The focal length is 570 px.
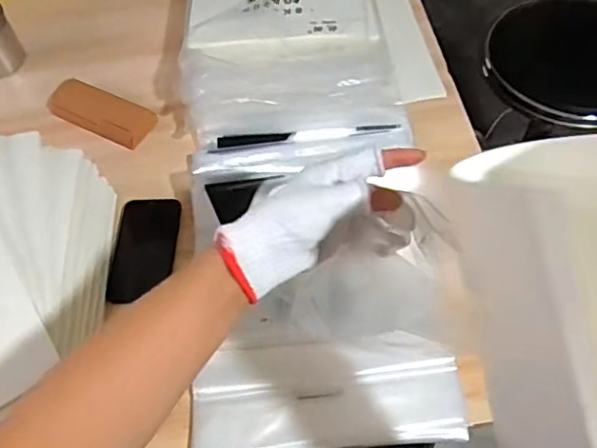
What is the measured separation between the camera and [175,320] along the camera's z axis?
1.224ft

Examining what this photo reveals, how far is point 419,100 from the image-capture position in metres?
0.850

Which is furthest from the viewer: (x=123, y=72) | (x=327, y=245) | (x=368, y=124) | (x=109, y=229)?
(x=123, y=72)

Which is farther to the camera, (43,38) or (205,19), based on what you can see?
(43,38)

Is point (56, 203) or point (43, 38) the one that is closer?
point (56, 203)

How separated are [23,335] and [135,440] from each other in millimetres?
213

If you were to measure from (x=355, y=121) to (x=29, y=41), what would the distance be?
2.009ft

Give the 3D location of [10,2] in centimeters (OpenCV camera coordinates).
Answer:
(-53.7, -41.4, 106.2)

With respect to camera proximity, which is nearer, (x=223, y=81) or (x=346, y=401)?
(x=346, y=401)

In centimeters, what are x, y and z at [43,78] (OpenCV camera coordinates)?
(-42.6, -24.3, 94.7)

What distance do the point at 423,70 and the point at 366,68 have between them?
0.505 ft

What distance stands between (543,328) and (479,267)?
0.183 feet

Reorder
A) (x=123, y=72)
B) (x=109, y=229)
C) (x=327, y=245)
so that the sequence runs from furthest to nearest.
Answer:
(x=123, y=72) → (x=109, y=229) → (x=327, y=245)

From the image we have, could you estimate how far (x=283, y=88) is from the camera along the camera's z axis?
80.1cm

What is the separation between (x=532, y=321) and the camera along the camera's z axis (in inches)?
14.05

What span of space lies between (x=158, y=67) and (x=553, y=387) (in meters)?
0.791

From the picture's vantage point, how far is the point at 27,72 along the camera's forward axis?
0.958 metres

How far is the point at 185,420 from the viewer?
623mm

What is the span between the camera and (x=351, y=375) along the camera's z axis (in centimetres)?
62.1

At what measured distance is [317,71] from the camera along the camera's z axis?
0.793 metres

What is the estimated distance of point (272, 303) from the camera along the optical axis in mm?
625

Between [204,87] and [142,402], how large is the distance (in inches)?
20.28

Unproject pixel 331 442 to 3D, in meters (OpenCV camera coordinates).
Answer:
(0.036, 0.238, 0.608)
